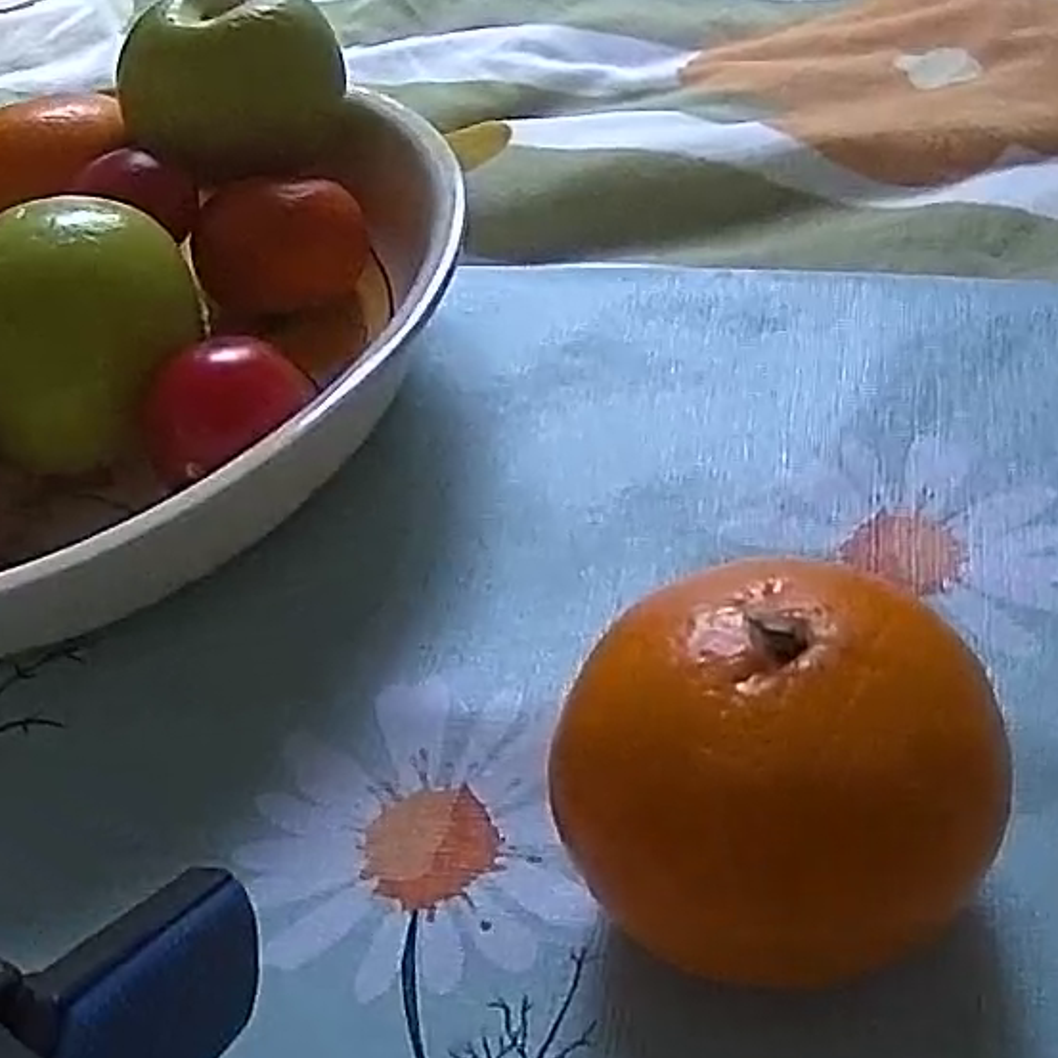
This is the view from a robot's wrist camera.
Operator: To push the orange at pixel <781, 749> toward the green apple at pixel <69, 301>, which side of the orange at pixel <781, 749> does my hand go on, left or right, from the camera's view?
Robot: Right.
Operator: To slide the orange at pixel <781, 749> toward the centre of the photo, which side of it should I push, right or left?
Robot: Right.
Operator: If the camera swivels sideways, in which direction, right or left, does the green apple get centred before it is lost?
Robot: Left.
